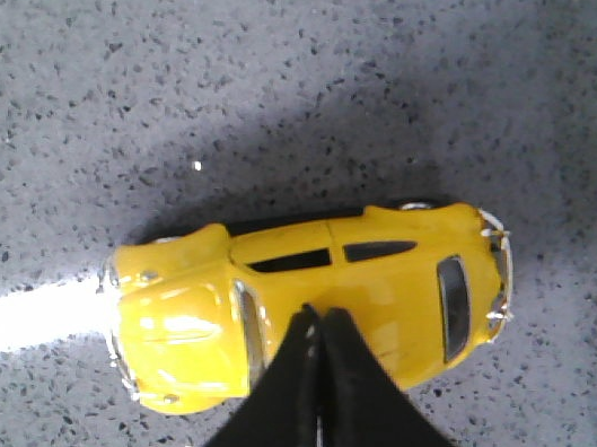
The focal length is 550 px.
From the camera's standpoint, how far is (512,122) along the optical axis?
16.3cm

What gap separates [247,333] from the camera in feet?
0.424

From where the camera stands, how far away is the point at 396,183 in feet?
0.541

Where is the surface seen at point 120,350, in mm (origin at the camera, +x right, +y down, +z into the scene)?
(-43, 31, 138)

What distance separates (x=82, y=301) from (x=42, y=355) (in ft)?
0.064

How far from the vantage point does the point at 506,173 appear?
6.55 inches

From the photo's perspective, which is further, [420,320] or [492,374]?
[492,374]

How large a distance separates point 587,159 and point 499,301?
6.2cm

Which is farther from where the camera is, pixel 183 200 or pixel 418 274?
pixel 183 200

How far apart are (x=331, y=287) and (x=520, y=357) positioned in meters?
0.088

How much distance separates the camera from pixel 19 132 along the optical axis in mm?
155

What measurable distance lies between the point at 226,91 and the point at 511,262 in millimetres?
102

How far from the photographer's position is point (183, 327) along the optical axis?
13.2 cm

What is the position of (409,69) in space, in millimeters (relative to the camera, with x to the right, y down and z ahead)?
(32, -45, 158)

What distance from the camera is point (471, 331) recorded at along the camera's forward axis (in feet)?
0.444

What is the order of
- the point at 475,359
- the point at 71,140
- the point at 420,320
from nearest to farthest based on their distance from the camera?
the point at 420,320 → the point at 71,140 → the point at 475,359

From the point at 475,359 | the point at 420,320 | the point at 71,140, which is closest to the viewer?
the point at 420,320

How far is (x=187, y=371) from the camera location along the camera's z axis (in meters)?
0.135

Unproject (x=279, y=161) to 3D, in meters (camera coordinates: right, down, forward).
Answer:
(-0.006, -0.018, 0.161)

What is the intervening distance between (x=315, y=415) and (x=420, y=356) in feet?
0.170

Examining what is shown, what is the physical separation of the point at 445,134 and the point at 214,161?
0.225 ft

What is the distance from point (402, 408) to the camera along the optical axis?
80 mm

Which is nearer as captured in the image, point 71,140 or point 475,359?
point 71,140
